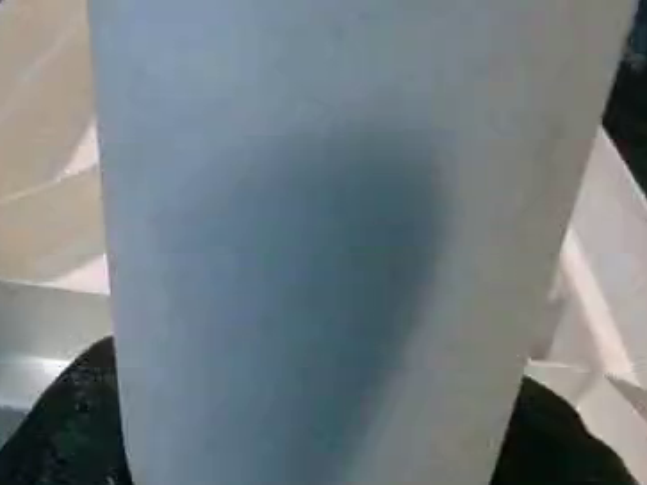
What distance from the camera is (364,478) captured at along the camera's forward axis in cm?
6.0

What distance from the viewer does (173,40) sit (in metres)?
0.050

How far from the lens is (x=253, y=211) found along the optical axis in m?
0.052

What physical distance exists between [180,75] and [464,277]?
25 millimetres

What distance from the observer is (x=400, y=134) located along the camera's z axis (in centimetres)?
5.0

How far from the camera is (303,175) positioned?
50 millimetres

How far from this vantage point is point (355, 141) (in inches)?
1.96

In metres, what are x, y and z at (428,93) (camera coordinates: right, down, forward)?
(0.007, -0.010, 0.049)

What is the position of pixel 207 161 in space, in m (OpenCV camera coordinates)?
(-0.008, -0.006, 0.051)

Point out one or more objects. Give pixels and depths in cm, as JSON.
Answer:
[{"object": "held leg", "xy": [355, 273], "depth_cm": 5.3}]

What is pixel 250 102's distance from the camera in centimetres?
4.9

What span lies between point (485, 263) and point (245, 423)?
23 mm

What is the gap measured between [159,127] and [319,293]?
0.67 inches

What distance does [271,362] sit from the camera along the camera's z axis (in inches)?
2.17
